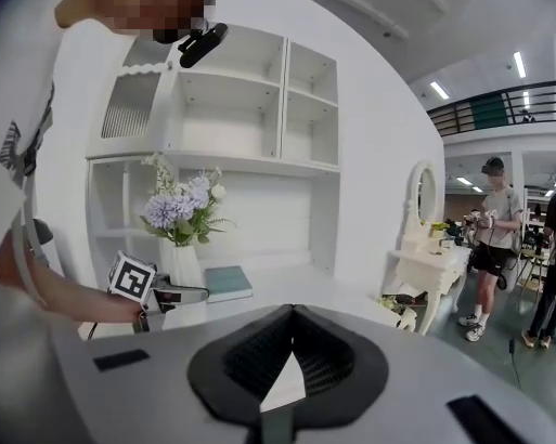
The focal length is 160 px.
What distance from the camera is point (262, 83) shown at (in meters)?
0.562

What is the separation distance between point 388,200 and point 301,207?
2.349ft

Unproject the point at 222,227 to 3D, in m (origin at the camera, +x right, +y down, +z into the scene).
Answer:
(-0.277, 0.028, 0.806)

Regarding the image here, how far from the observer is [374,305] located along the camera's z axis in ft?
1.588

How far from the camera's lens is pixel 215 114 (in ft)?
2.329

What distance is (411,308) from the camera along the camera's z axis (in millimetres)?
858

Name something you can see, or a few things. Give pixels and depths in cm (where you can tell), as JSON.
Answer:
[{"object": "dressing table", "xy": [427, 252], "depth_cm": 98.6}, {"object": "vase", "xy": [181, 265]}]

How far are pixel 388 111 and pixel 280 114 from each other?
110.6 cm

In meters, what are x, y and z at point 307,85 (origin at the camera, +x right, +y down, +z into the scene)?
(0.153, -0.815, 0.803)

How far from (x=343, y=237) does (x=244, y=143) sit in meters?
0.765

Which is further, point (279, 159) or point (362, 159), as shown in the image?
point (362, 159)

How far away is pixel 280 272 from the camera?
81.5cm

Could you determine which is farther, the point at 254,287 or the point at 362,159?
the point at 362,159

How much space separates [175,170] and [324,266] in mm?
860

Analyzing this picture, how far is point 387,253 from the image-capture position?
1.115m

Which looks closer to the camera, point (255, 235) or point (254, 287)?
point (254, 287)

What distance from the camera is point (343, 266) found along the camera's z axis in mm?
968

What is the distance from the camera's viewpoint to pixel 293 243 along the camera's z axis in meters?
0.924
